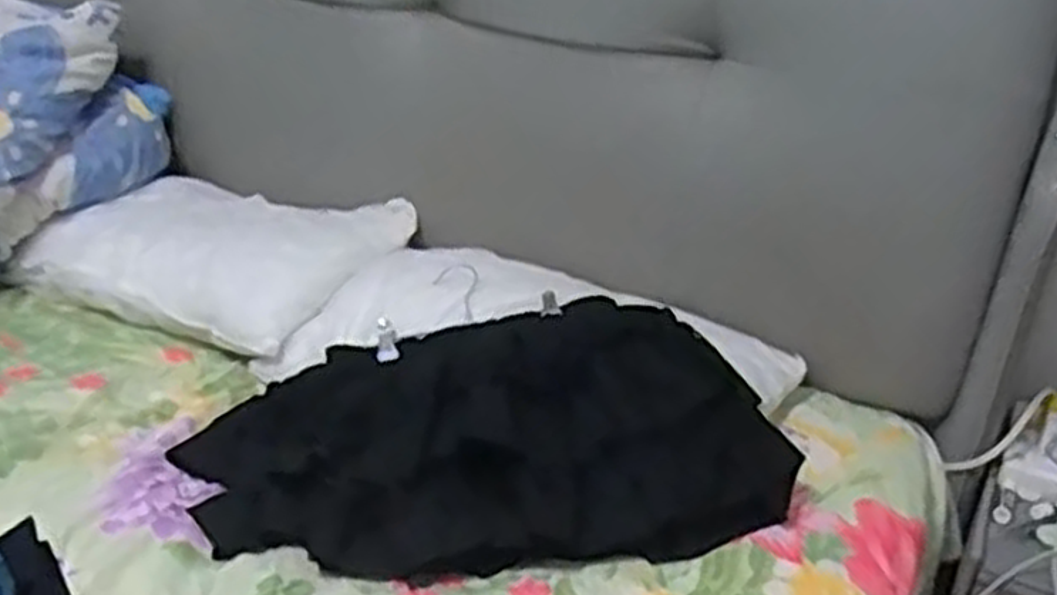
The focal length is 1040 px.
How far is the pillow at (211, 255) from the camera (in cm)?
130.2
